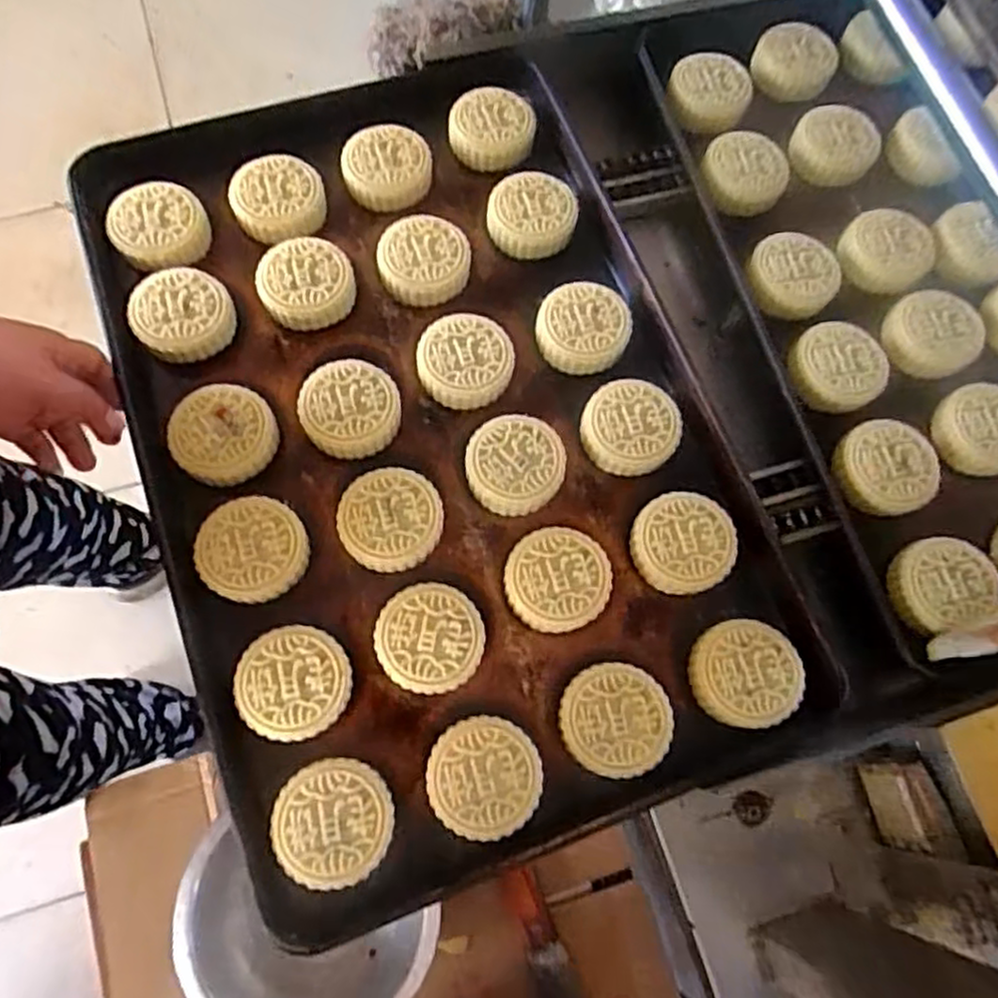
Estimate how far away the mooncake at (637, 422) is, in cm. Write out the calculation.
Edges: (579, 427), (683, 427)
Physical size ≈ 7.8 cm
Size in pixels = 683 - 579 = 104 px
Focal length ≈ 710 px
Depth = focal length · physical size / size in pixels = 710 · 7.8 / 104 = 53.2 cm
